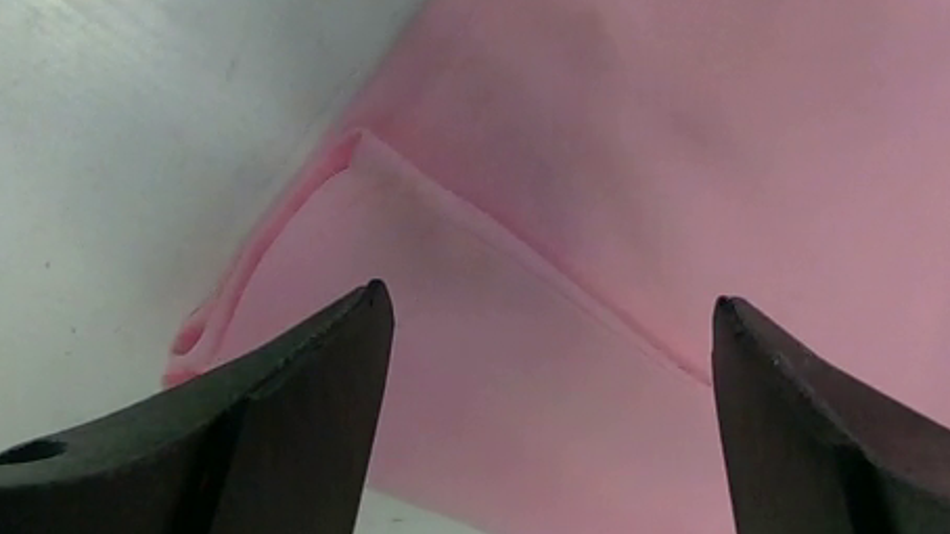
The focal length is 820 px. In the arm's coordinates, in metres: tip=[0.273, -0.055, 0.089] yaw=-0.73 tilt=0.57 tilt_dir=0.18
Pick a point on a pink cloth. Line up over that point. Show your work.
Pink cloth: at (858, 30)
Spot straight below the gripper: (452, 158)
Error right in the picture ≈ 0.121 m
Error up in the picture ≈ 0.027 m
Picture right, in the arm's axes = (cos(yaw), sin(yaw)) = (cos(-0.73), sin(-0.73)) = (0.745, -0.667)
Picture up, in the arm's axes = (-sin(yaw), cos(yaw)) = (0.667, 0.745)
Move = error right × picture right + error up × picture up = 0.121 × (0.745, -0.667) + 0.027 × (0.667, 0.745) = (0.108, -0.061) m
New position = tip + move = (0.273, -0.055) + (0.108, -0.061) = (0.381, -0.116) m
Distance to move = √(0.108² + (-0.061)²) = 0.124 m
Lined up before moving (within 0.02 m)? 0.124 ≥ 0.02, so no
